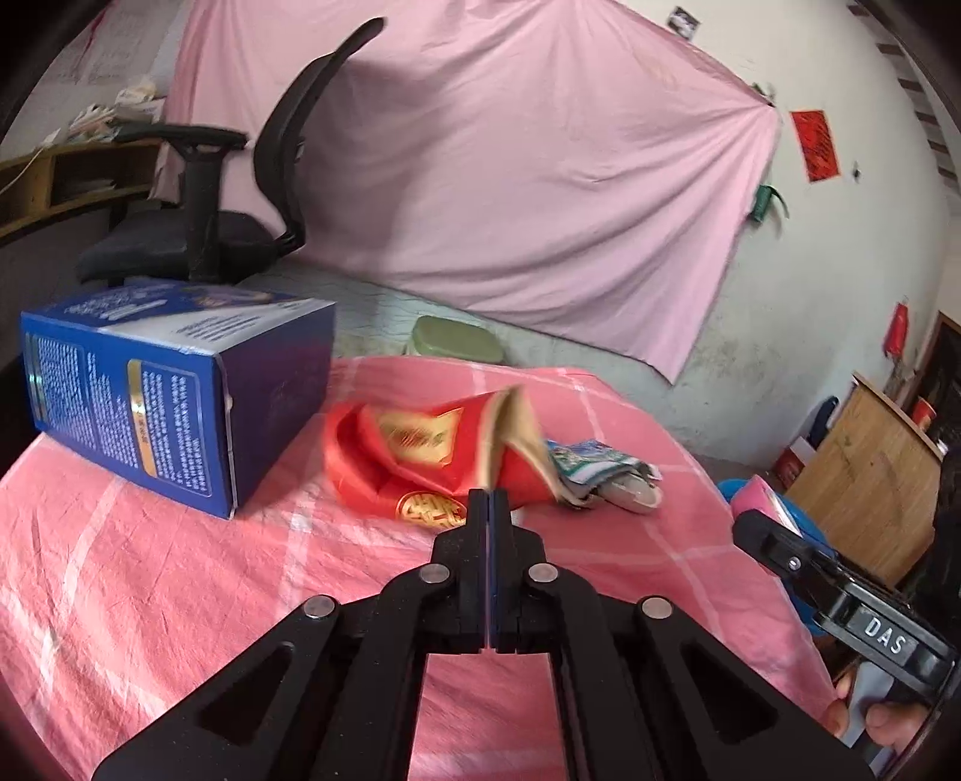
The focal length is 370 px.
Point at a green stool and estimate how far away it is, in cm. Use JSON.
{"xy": [454, 340], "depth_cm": 90.3}
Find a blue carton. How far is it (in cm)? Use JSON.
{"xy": [175, 385], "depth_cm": 9.8}
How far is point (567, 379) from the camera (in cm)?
35.9
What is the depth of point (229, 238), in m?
0.472
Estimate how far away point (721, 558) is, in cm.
19.3
